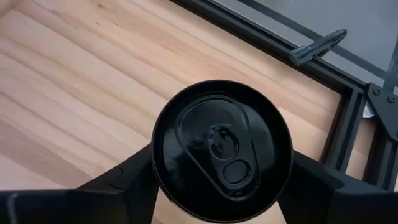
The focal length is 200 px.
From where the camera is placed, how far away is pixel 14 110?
0.224m

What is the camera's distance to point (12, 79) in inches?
9.24

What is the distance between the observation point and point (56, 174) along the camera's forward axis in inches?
8.20

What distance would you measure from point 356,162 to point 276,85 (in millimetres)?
131

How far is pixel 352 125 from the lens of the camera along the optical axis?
0.803 ft

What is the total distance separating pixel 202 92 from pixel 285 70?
228mm

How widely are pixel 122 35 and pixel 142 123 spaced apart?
0.125m

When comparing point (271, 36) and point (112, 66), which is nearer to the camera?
point (112, 66)

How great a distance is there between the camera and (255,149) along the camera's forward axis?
0.081 meters

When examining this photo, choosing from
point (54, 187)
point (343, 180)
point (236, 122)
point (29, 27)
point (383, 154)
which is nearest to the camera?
point (343, 180)

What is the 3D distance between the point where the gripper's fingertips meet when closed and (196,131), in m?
0.031

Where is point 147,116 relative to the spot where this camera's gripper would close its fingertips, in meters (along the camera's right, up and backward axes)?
(-0.069, 0.014, -0.128)

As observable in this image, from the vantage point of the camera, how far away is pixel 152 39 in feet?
0.885

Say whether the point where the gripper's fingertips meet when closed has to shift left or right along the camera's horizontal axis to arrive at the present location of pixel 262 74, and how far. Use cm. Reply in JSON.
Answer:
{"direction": "right", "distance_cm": 7.6}

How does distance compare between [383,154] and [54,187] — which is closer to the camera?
[54,187]

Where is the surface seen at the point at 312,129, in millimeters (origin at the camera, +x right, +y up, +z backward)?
(146, -22, -253)

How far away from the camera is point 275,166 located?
8.0 cm

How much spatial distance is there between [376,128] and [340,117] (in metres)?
0.047

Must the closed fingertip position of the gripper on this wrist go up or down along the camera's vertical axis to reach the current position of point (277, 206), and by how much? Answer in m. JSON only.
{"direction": "down", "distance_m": 0.084}

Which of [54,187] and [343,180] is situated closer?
[343,180]

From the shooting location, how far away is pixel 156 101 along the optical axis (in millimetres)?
244

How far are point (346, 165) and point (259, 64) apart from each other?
0.158 m

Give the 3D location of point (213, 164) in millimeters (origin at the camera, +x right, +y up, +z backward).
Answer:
(6, -20, -78)

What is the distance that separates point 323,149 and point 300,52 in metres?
0.125

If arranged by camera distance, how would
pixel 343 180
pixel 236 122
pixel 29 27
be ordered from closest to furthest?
pixel 343 180
pixel 236 122
pixel 29 27

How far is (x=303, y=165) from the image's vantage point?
75 mm

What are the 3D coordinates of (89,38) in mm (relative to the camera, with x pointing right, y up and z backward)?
(-140, 97, -261)
